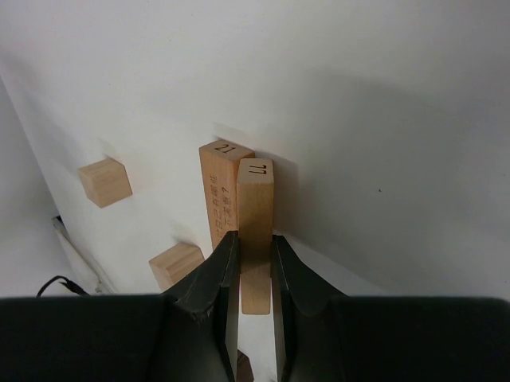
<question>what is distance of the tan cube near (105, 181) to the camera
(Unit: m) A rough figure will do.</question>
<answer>~0.26 m</answer>
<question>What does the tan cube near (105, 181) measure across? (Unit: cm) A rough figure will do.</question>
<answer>~4 cm</answer>
